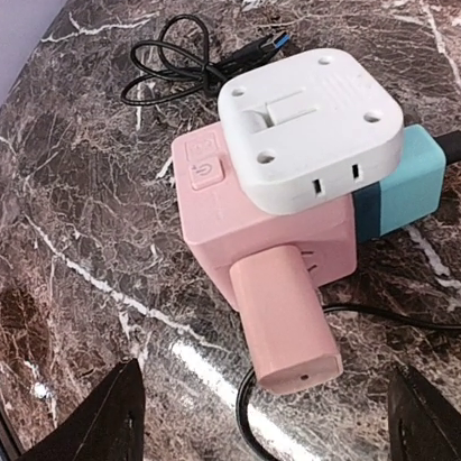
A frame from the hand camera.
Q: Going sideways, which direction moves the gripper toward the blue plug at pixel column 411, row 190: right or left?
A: right
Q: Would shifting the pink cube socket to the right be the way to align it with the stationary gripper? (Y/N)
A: Y
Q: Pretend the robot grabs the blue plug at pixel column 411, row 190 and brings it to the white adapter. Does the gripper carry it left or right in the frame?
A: left
